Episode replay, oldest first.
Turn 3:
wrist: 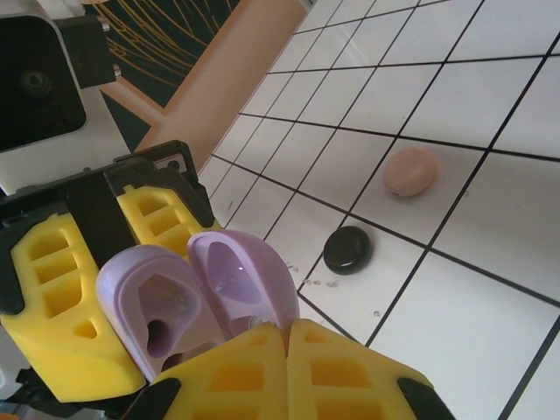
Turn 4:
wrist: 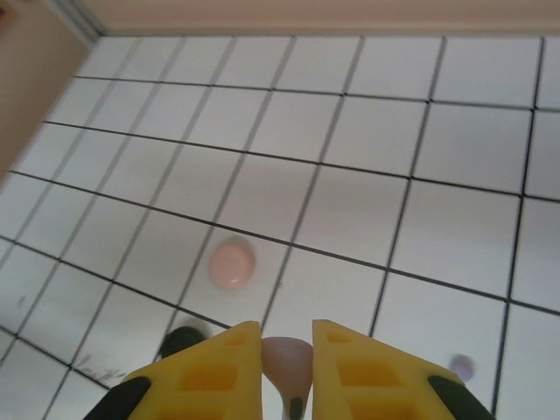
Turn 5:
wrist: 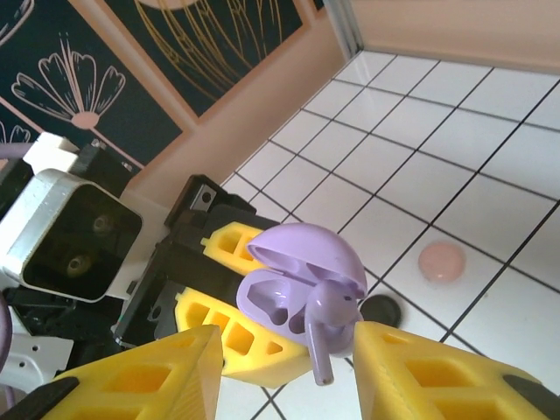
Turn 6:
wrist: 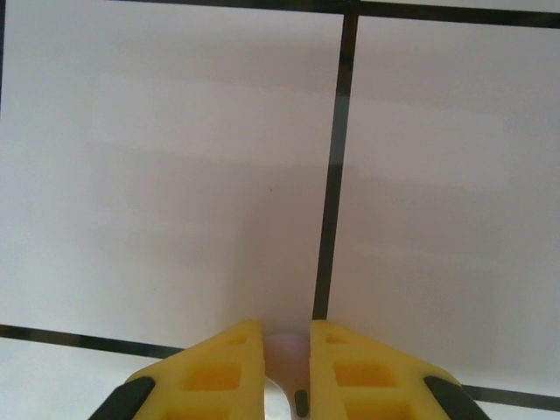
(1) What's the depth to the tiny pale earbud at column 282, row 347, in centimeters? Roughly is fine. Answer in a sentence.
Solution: The estimated depth of the tiny pale earbud at column 282, row 347 from the camera is 10 centimetres.
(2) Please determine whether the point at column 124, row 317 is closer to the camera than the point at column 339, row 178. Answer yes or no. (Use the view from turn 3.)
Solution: yes
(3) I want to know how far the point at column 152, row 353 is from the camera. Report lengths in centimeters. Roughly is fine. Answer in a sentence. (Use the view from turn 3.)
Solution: The point at column 152, row 353 is at a depth of 8 centimetres.
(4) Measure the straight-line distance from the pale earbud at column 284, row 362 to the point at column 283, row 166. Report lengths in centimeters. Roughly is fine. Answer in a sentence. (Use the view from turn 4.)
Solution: Measured point to point, the pale earbud at column 284, row 362 and the point at column 283, row 166 are 33 centimetres apart.
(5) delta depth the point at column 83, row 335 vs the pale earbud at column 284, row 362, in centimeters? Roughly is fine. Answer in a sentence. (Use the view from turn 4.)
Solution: Compared with the pale earbud at column 284, row 362, the point at column 83, row 335 is farther from the lens by 30 centimetres.
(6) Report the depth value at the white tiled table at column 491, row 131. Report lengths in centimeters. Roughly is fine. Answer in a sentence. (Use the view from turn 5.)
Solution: The white tiled table at column 491, row 131 has a depth from the camera of 49 centimetres.
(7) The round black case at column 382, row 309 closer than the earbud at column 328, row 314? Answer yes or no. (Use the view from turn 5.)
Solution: no
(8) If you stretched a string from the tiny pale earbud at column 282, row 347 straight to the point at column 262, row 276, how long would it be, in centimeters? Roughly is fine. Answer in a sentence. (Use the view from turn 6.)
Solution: The vector from the tiny pale earbud at column 282, row 347 to the point at column 262, row 276 has a length of 2 centimetres.
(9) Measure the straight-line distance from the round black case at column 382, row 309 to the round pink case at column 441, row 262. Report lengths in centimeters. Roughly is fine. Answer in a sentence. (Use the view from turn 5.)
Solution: The Euclidean distance from the round black case at column 382, row 309 to the round pink case at column 441, row 262 measures 9 centimetres.
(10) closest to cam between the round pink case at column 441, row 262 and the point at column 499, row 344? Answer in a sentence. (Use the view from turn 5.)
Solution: In the comparison between the round pink case at column 441, row 262 and the point at column 499, row 344, the closer to the camera is the point at column 499, row 344.
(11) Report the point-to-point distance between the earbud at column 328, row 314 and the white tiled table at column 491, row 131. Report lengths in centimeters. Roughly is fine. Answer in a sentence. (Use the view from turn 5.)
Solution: The vector from the earbud at column 328, row 314 to the white tiled table at column 491, row 131 has a length of 50 centimetres.
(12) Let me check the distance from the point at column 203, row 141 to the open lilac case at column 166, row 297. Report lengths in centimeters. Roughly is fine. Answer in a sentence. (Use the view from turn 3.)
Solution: The actual distance between the point at column 203, row 141 and the open lilac case at column 166, row 297 is close to 69 centimetres.
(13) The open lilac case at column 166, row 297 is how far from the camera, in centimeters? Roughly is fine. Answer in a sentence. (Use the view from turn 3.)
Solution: The distance between the lens and the open lilac case at column 166, row 297 is 9 centimetres.
